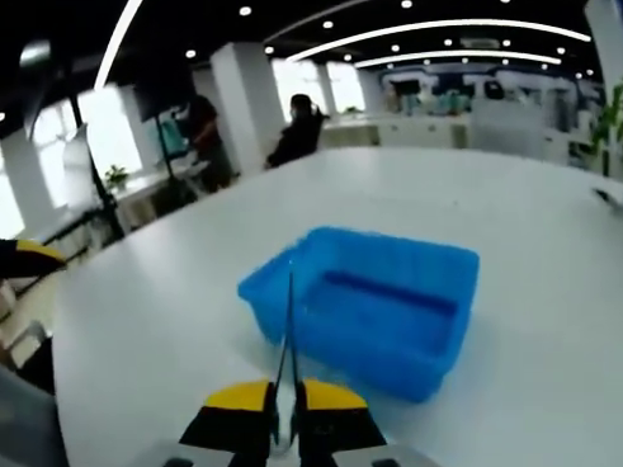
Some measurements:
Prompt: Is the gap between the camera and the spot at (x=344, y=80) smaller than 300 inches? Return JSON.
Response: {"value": true}

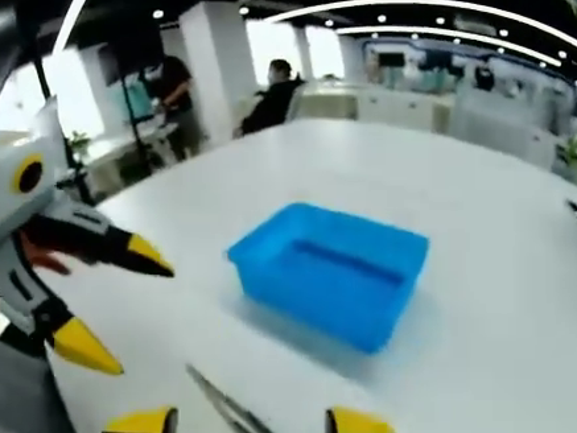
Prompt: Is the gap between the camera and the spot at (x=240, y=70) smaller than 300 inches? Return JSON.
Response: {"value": true}

